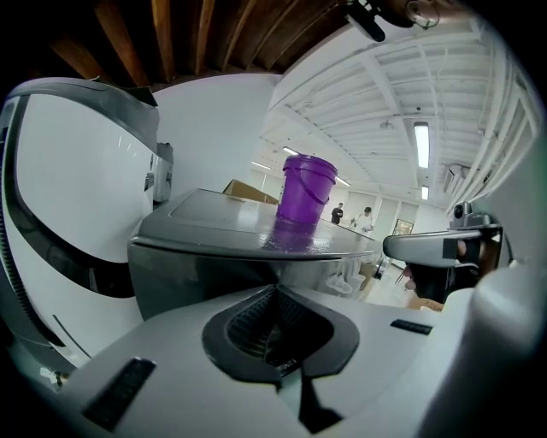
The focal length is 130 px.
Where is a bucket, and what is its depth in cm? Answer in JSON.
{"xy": [310, 177], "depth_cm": 31.8}
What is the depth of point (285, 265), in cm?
11.1
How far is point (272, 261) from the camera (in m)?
0.107
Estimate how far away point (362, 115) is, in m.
1.489
